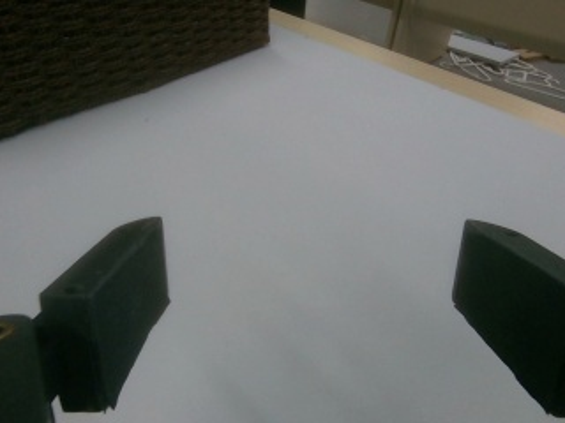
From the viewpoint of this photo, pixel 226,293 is 22.4 centimetres away.
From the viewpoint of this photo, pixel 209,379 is 18.9 centimetres away.
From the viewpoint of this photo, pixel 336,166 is 31.3 centimetres away.
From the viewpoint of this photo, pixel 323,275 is 23.6 centimetres away.
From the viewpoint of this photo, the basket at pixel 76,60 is 33.1 centimetres away.
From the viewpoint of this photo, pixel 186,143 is 32.9 centimetres away.
